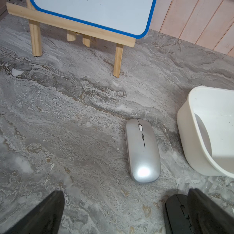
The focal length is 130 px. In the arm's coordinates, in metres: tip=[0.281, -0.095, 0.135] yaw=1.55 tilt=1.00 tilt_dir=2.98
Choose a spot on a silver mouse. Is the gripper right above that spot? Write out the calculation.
Silver mouse: pixel (142, 149)
Spot straight below the gripper: (108, 196)
Error right in the image: about 0.051 m
Error up in the image: about 0.064 m
Image right, in the arm's axes = (cos(yaw), sin(yaw)) = (cos(1.55), sin(1.55)) = (0.021, 1.000)
Image up, in the arm's axes = (-sin(yaw), cos(yaw)) = (-1.000, 0.021)
Move = error right * image right + error up * image up = 0.051 * (0.021, 1.000) + 0.064 * (-1.000, 0.021) = (-0.063, 0.052) m
New position = tip + move = (0.281, -0.095) + (-0.063, 0.052) = (0.218, -0.043) m
Distance to move = sqrt((-0.063)^2 + 0.052^2) = 0.082 m
Lined up (within 0.02 m)? 0.082 >= 0.02, so no
